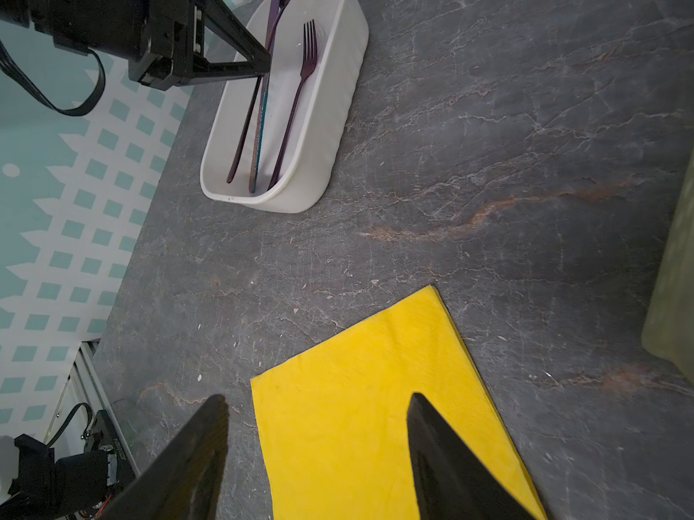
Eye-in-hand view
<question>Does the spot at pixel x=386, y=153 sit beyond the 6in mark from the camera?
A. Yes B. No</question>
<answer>A.</answer>
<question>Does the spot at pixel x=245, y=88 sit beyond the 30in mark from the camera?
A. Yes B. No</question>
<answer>B.</answer>
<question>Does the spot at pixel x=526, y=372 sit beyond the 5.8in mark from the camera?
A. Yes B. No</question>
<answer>A.</answer>
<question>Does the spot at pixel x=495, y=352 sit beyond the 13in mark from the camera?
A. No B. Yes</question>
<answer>A.</answer>
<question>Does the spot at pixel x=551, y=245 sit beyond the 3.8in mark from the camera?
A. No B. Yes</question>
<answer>B.</answer>
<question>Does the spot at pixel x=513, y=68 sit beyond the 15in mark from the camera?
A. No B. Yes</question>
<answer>A.</answer>
